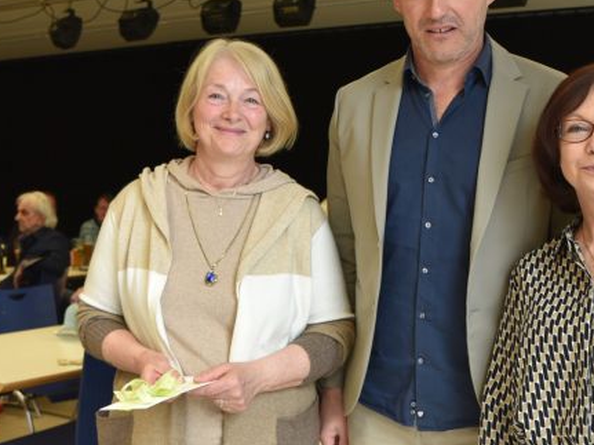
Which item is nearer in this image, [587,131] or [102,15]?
[587,131]

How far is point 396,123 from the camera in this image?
2.02 meters

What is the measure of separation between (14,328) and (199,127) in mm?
2989

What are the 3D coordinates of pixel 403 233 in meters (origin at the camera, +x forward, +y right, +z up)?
(1.97, 0.22, -0.02)

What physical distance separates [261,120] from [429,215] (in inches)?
16.2

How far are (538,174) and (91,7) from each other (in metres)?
9.51

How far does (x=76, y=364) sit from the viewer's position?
357 centimetres

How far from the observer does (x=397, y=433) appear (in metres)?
1.97

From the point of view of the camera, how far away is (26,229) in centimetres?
662

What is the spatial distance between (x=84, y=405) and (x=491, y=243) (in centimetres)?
188

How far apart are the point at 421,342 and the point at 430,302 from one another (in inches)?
3.3

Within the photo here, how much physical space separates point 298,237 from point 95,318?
477 mm

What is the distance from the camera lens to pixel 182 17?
11.1 metres

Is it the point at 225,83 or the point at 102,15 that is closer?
the point at 225,83

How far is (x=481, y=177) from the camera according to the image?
1864mm

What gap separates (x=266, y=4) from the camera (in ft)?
33.2

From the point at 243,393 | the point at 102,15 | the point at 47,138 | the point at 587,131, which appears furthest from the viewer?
the point at 47,138

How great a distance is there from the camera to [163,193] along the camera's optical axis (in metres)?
2.04

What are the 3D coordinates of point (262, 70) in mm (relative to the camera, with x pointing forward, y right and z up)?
(2043, -70, 317)

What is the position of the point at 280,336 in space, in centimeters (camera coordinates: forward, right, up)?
(198, -3, -24)

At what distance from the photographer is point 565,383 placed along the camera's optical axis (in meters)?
1.54

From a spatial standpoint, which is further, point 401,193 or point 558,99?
point 401,193

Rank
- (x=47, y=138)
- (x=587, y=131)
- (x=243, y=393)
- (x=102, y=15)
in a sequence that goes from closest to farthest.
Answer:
(x=587, y=131) → (x=243, y=393) → (x=102, y=15) → (x=47, y=138)
